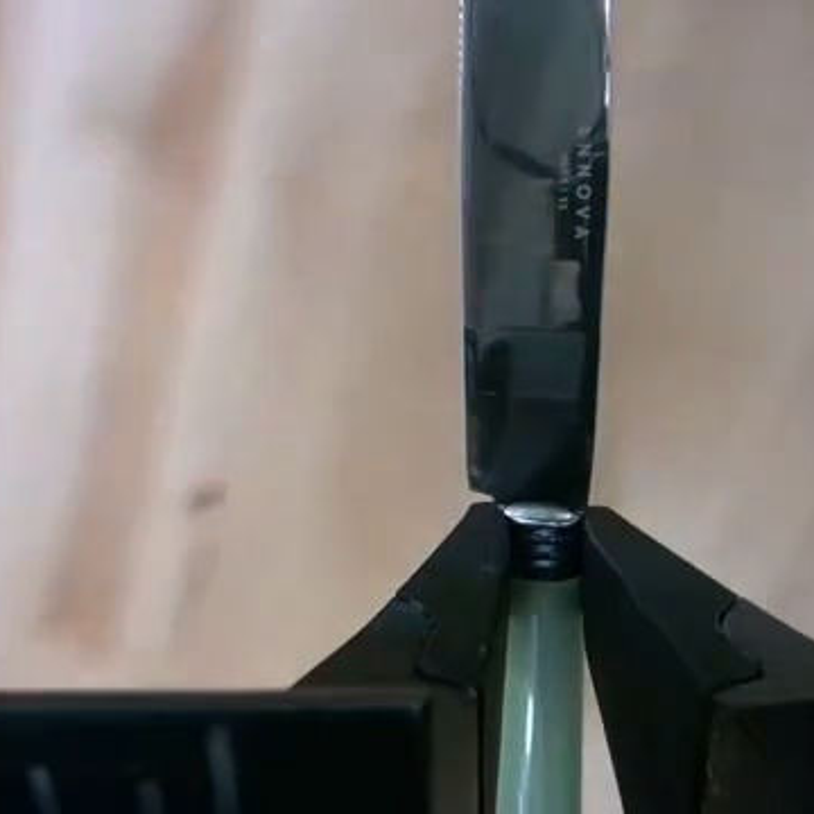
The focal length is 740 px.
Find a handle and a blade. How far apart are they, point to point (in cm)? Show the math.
Handle: pixel (534, 622), depth ≈ 9.7 cm
Blade: pixel (534, 249), depth ≈ 8.8 cm
Offset in the image plane ≈ 4.8 cm
Depth offset = 9.7 − 8.8 = 0.9 cm
Straight-line distance = √(offset in the image plane² + depth offset²) = √(4.8² + 0.9²) = 4.9 cm
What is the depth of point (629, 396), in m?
0.149
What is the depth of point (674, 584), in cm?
7.8
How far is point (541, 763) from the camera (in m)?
0.101
